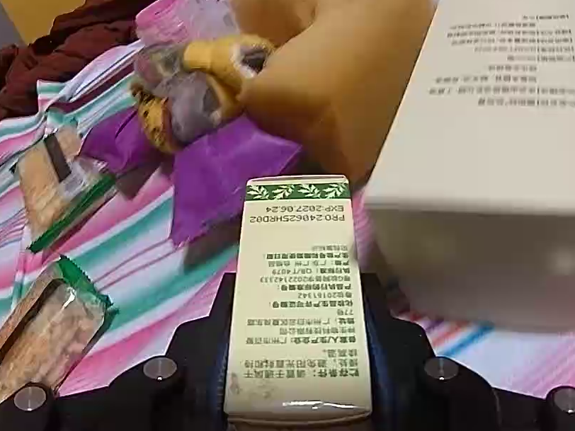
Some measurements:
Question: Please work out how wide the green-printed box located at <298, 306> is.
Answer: About 0.030 meters.

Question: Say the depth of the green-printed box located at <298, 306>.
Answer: About 0.096 meters.

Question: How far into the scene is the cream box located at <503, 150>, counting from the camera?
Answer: About 0.081 meters.

